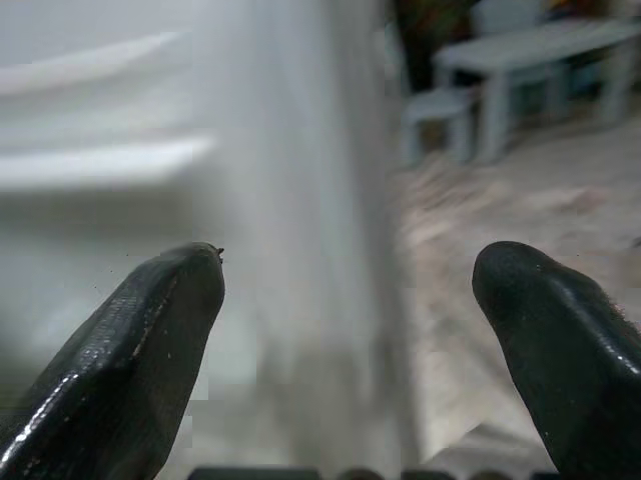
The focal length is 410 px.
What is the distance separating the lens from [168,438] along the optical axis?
74 millimetres

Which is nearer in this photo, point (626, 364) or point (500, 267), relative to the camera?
point (626, 364)

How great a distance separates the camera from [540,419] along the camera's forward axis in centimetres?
7.7

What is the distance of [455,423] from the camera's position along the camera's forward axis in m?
0.891

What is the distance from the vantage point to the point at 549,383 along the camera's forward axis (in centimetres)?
7.4

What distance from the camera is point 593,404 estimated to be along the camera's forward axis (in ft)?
0.207

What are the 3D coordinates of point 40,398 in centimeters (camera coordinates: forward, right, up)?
(5.5, -3.8, -2.1)

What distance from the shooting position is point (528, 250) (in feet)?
0.295

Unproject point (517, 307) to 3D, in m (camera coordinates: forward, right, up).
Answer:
(0.085, 0.040, -0.014)

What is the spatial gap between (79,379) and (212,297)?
1.69 inches

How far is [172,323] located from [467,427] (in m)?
0.963

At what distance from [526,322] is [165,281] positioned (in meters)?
0.069

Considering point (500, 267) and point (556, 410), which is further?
point (500, 267)

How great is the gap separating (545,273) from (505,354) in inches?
0.88

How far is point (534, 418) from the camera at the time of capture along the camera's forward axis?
0.079 m

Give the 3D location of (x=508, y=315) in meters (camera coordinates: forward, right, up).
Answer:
(0.088, 0.040, -0.016)

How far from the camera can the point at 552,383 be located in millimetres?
73

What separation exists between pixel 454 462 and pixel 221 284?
0.924 m

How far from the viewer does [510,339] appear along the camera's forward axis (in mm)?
87
